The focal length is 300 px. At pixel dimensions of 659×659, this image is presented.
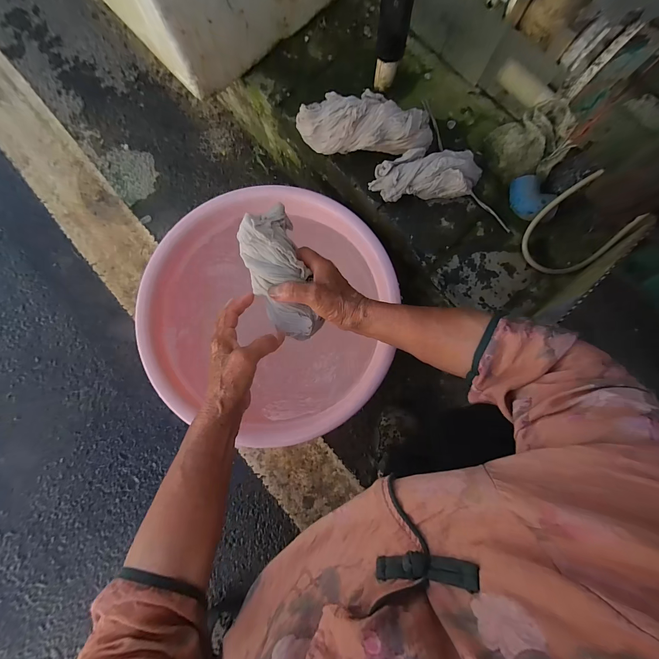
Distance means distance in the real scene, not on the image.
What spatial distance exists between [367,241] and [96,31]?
3.063 ft

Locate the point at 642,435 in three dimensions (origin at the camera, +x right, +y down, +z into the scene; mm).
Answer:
(194, 66, 184)

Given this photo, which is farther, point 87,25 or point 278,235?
point 87,25

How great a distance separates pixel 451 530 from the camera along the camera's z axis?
205 millimetres

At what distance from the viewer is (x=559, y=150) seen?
0.429m

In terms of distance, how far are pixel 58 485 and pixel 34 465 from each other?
7.1 centimetres

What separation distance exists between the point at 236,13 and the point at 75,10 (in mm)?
727

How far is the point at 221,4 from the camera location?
0.402 meters

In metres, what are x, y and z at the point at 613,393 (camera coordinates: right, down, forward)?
(0.209, 0.047, 0.218)

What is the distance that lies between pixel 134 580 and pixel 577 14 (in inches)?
24.64

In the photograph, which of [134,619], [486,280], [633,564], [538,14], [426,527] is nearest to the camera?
[633,564]

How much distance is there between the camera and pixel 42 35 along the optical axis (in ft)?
2.502

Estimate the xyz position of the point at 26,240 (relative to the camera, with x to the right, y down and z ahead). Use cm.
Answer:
(-71.2, -20.9, 69.6)

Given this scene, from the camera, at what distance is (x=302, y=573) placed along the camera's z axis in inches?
10.14

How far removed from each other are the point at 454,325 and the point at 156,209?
2.350ft

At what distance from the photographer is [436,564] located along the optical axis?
196mm

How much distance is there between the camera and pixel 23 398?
656mm

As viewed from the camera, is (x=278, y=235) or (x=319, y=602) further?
(x=278, y=235)

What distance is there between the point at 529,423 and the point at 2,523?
3.240 ft

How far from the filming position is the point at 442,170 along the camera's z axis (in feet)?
1.342

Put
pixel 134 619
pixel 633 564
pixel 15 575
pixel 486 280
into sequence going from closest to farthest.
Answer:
pixel 633 564
pixel 134 619
pixel 486 280
pixel 15 575

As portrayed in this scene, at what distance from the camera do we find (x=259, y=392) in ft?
1.712

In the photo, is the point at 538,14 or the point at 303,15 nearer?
the point at 538,14
